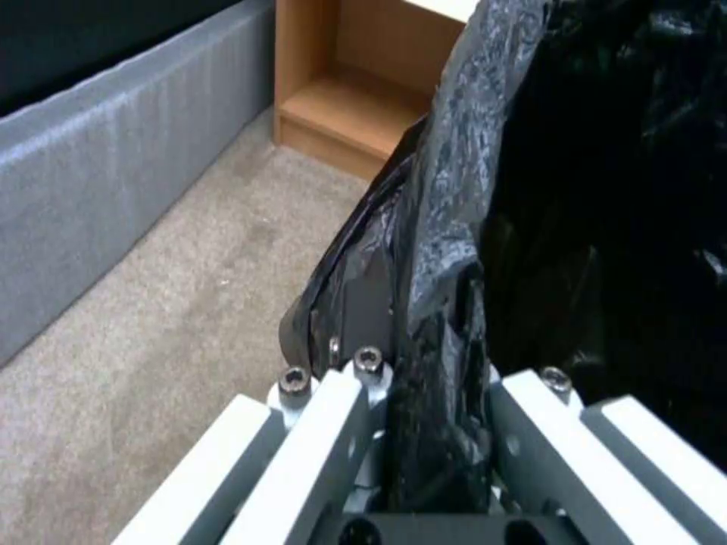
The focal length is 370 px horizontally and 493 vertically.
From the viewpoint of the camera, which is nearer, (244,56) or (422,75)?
(244,56)

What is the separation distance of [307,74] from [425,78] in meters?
0.292

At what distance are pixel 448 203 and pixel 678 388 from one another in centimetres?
19.4

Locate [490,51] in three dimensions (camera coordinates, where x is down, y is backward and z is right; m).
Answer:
(-0.047, -0.104, 0.037)

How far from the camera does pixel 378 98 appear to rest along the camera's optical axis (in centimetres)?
84.4

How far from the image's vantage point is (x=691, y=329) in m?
0.196

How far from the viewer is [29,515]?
1.143ft

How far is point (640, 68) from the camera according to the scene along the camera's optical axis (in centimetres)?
16.3

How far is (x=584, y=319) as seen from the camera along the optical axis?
0.713 ft

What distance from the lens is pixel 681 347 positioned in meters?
0.199

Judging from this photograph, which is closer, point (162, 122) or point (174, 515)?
point (174, 515)

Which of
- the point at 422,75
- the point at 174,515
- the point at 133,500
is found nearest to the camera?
the point at 174,515

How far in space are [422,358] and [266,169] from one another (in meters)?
0.687

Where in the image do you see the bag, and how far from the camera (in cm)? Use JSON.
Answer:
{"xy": [454, 250], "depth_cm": 9.1}

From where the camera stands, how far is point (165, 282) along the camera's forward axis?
0.530 metres

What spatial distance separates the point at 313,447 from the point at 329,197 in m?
0.654

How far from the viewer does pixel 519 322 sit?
0.224 metres

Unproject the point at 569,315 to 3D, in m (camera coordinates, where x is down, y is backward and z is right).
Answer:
(0.019, -0.218, 0.123)
